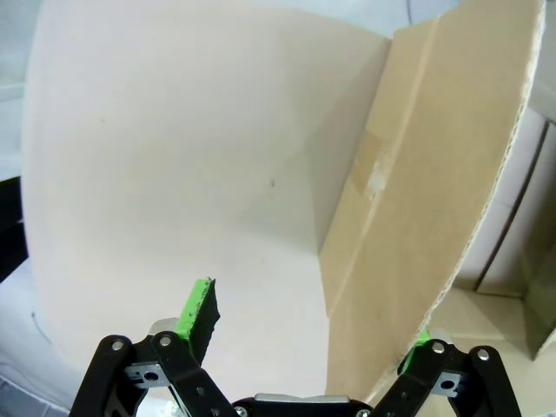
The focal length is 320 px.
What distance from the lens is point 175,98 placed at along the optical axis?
28.1 cm

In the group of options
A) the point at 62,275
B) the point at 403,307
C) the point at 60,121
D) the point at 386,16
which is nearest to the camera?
the point at 403,307

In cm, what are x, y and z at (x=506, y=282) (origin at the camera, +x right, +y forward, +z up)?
(31.9, 35.5, -9.8)

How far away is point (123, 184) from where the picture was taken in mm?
315

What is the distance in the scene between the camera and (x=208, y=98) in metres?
0.282

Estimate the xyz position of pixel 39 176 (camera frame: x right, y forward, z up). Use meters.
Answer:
(-0.295, 0.309, 0.045)

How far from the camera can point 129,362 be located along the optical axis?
0.298ft

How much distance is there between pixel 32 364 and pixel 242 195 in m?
2.497

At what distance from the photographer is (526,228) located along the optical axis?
1.063ft

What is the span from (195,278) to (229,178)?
5.16 inches

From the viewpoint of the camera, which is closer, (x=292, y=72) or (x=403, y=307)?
(x=403, y=307)

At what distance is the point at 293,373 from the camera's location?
42.6cm

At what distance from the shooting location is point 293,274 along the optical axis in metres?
0.356

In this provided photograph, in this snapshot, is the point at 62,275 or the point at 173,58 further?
the point at 62,275

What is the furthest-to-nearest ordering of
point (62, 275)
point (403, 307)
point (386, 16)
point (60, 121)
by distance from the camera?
point (62, 275), point (60, 121), point (386, 16), point (403, 307)

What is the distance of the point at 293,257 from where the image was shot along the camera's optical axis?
34.7 cm

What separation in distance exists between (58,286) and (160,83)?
324 mm

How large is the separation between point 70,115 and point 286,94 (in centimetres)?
23.6

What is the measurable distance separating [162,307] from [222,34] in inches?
12.86

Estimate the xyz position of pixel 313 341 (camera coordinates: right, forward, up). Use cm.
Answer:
(4.6, 39.8, -17.2)

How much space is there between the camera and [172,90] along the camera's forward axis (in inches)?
10.93

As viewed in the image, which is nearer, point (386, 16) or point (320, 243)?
point (386, 16)

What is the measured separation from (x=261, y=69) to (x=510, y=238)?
360mm
